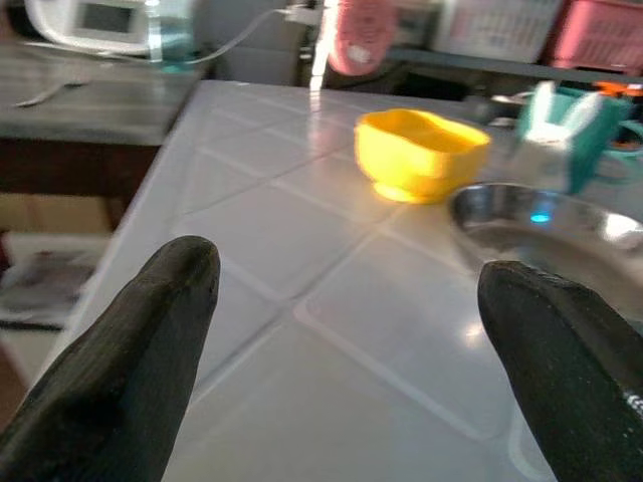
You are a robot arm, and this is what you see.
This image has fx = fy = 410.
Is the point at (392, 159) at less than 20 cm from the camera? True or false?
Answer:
false
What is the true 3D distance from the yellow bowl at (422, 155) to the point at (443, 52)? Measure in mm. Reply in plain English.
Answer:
The segment joining the yellow bowl at (422, 155) and the point at (443, 52) has a length of 598 mm.
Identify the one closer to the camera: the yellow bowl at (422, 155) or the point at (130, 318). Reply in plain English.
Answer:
Between the point at (130, 318) and the yellow bowl at (422, 155), the nearer to the camera turns out to be the point at (130, 318).
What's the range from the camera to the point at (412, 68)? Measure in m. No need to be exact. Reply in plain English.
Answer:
Looking through the camera, the point at (412, 68) is about 1.00 m away.
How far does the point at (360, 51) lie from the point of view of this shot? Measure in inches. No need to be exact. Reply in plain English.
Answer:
The distance between the lens and the point at (360, 51) is 27 in.
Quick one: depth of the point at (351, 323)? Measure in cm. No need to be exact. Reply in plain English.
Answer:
The distance from the camera to the point at (351, 323) is 20 cm.
